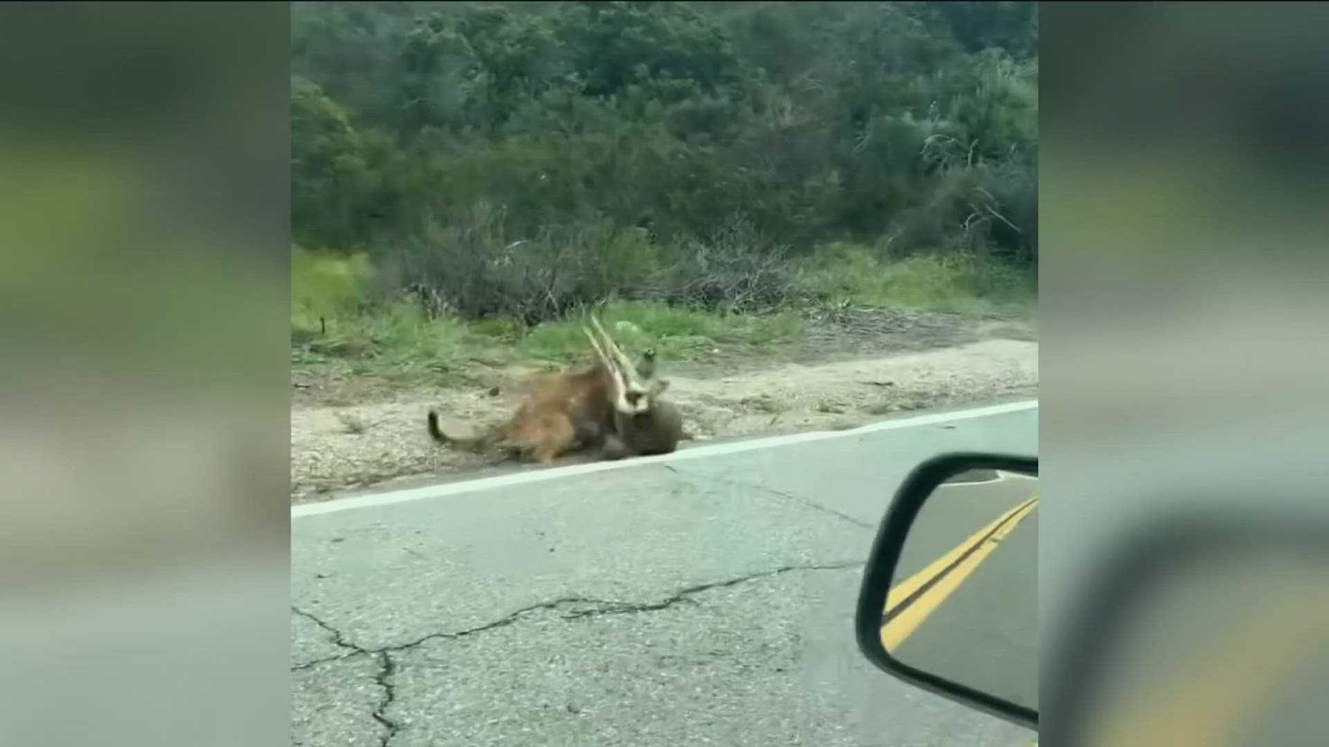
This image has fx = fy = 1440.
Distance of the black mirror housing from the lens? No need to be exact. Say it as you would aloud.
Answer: One thousand sixteen millimetres
